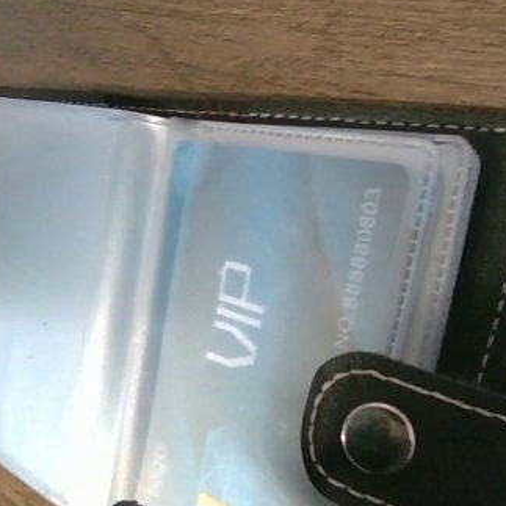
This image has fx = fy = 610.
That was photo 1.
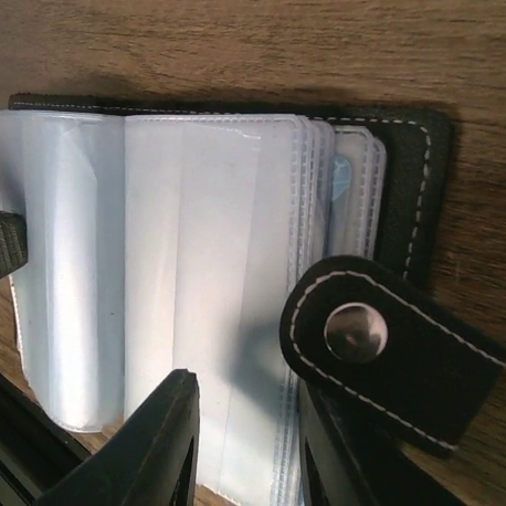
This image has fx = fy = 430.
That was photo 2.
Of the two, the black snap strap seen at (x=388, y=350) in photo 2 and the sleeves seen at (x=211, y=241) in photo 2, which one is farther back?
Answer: the sleeves
